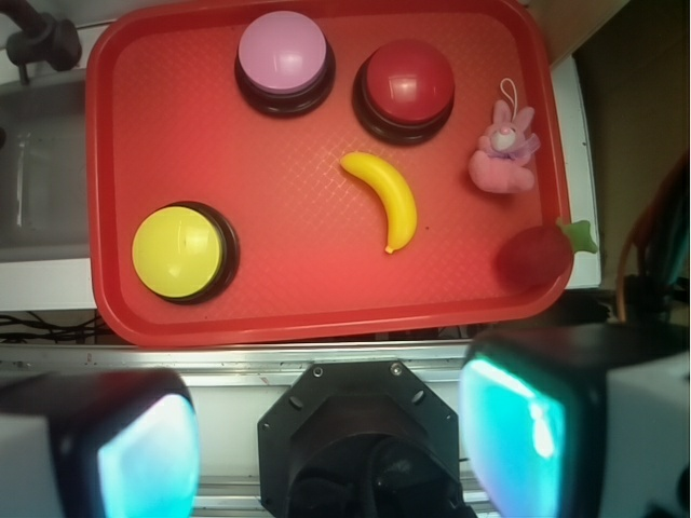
(1) Find the distance between the glossy yellow toy banana and the camera. A rough figure will do. Say it as you would aloud.
Solution: two hundred eighty-four millimetres
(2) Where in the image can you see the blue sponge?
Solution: no blue sponge in this image
(3) What's the camera depth reading for the red plastic tray at (163, 313)? A rough figure will do. Say it as you would aloud.
Solution: two hundred ninety-nine millimetres
(4) From the viewpoint of this shot, is the yellow-domed button under 650 millimetres away?
Solution: yes
